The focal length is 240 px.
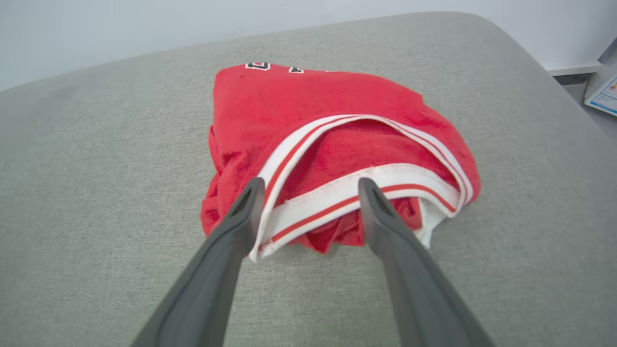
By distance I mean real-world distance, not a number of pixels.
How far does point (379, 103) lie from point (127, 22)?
647 mm

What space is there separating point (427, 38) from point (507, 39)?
111mm

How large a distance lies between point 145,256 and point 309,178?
15.5 centimetres

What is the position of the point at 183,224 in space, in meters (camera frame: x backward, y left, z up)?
(-0.201, 0.106, -0.046)

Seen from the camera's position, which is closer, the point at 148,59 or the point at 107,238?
the point at 107,238

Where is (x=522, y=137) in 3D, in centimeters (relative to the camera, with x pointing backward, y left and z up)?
(-21.3, -20.1, 3.2)

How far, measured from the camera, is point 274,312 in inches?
6.42

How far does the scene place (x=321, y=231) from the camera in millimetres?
158

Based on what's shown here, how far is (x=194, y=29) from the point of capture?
54.2 centimetres

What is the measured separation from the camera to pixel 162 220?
8.06 inches

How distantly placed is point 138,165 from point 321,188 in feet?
0.676

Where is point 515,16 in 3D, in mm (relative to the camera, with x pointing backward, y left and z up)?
(-530, -493, 367)

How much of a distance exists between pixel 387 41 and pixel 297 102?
225 millimetres

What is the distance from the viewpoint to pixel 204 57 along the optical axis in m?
0.360

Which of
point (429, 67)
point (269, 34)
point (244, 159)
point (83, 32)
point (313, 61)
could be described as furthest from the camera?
point (83, 32)

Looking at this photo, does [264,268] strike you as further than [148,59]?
No

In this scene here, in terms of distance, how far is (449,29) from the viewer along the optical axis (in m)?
0.328

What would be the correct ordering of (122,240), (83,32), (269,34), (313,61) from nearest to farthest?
(122,240) < (313,61) < (269,34) < (83,32)

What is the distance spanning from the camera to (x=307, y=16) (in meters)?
0.529

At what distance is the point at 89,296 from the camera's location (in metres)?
0.184

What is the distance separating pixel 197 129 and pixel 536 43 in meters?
0.841

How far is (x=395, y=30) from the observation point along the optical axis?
0.340 meters

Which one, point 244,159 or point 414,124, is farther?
point 414,124
